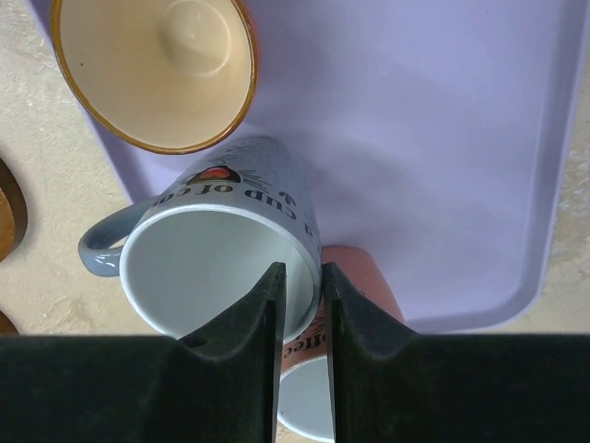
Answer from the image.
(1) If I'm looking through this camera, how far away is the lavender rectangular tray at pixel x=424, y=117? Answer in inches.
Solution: 7.2
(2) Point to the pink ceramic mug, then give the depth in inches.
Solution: x=363, y=279, 7.8 inches
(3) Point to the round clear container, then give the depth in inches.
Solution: not visible
